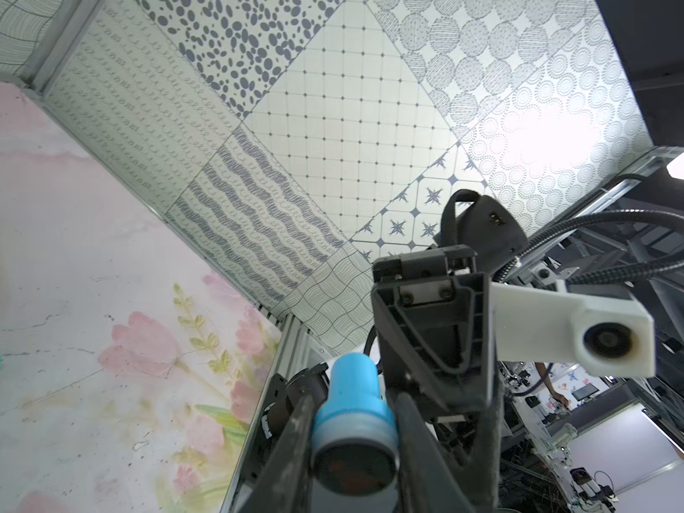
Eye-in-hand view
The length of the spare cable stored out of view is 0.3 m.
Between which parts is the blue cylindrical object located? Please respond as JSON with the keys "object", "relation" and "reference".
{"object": "blue cylindrical object", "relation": "between", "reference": "dark gripper fingers"}
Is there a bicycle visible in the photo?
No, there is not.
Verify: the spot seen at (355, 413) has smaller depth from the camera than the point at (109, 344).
Yes.
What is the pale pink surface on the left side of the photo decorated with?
It is decorated with pink flowers and yellow-green foliage.
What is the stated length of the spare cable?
0.3 m
